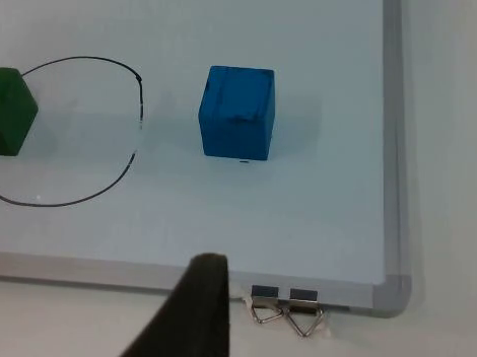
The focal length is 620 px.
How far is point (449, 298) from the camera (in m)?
0.391
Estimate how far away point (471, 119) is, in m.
0.482
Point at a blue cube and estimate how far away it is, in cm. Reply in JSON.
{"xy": [239, 105], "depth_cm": 43.2}
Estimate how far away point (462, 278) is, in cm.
39.9
